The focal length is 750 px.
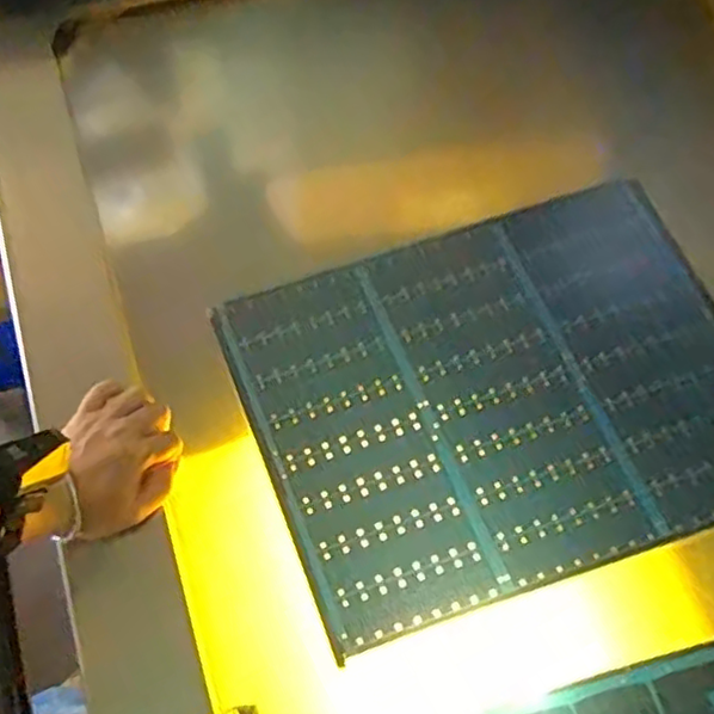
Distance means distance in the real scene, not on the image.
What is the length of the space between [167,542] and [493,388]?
0.31m

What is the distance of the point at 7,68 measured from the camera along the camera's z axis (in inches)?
33.83

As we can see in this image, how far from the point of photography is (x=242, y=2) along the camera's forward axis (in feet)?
3.03

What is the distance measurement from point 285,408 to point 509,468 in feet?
0.64

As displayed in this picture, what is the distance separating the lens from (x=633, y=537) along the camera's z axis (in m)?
0.64

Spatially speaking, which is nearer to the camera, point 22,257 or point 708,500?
point 708,500

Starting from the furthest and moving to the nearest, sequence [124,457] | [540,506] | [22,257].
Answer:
[22,257]
[540,506]
[124,457]

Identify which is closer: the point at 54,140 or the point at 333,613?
the point at 333,613

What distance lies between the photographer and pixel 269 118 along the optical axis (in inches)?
40.84

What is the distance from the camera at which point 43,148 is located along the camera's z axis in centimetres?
95.7

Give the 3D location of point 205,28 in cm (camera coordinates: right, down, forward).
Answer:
(-18.3, -38.7, 92.1)

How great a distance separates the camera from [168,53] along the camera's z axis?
92.5 cm

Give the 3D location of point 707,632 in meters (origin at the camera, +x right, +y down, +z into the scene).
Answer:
(0.269, 0.217, 0.616)

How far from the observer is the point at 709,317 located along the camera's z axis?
29.64 inches

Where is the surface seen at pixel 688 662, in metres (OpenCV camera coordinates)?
(0.251, 0.237, 0.604)

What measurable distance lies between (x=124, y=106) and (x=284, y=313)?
443mm

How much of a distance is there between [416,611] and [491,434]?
16.8 centimetres

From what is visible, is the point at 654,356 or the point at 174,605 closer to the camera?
the point at 174,605

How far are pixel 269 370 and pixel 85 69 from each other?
487 millimetres

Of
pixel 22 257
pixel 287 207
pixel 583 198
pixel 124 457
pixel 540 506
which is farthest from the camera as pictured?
pixel 22 257

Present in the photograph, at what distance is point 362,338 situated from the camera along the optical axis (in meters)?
0.70

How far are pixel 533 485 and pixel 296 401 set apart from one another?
0.21 metres

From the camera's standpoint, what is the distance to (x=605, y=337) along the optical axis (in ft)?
2.40
